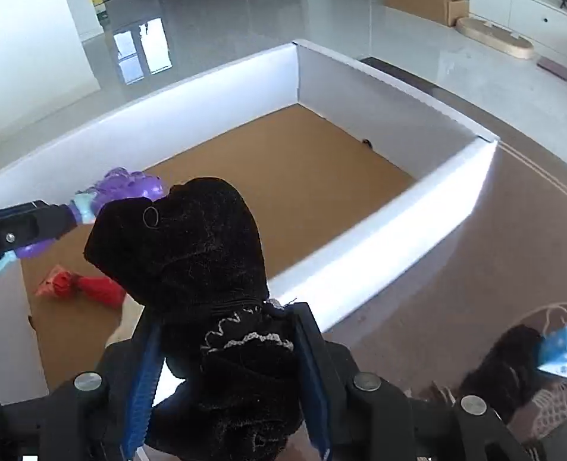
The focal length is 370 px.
(1) 28in — is pixel [82, 233] closer than that to the camera?
Solution: yep
(2) What's the distance between pixel [108, 153] and pixel [444, 343], in inches?
Solution: 16.8in
(3) Judging by depth only, is pixel [156, 368] nearer to the viewer than pixel [296, 167]?
Solution: yep
(4) depth check: pixel [444, 343] vs pixel [108, 153], which is farther
Solution: pixel [108, 153]
(5) In this picture, how far from the camera is pixel [495, 75], in inches?
Solution: 68.3in
(6) Range to pixel [76, 352], in inches?
Solution: 11.7in
(7) I need the actual distance from pixel [296, 167] to pixel [82, 233], not the on-screen one. In inches, please.
Solution: 10.7in
